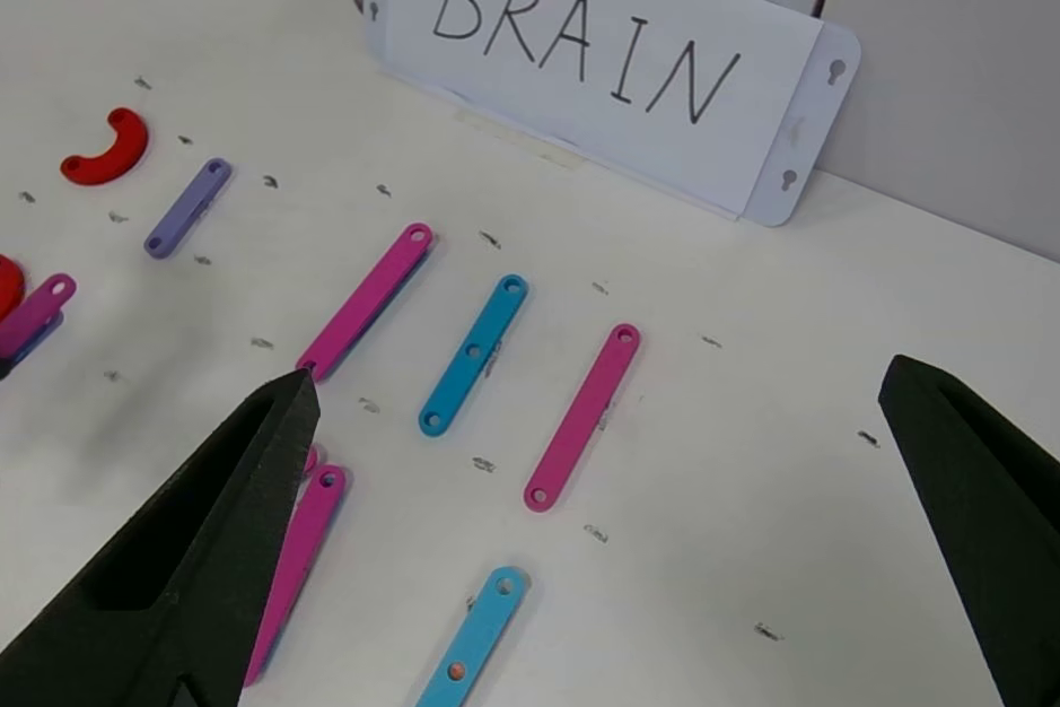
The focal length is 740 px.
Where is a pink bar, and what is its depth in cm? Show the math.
Position in the image: (620, 348)
Opposite edges: (532, 510), (632, 326)
Apparent size = √((632 − 532)² + (510 − 326)²) = 209 px
Physical size ≈ 12.9 cm
Distance from the camera = focal length × physical size / apparent size = 740 × 12.9 / 209 = 45.7 cm
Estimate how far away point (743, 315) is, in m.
0.46
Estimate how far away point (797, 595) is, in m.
0.39
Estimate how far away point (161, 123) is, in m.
0.56
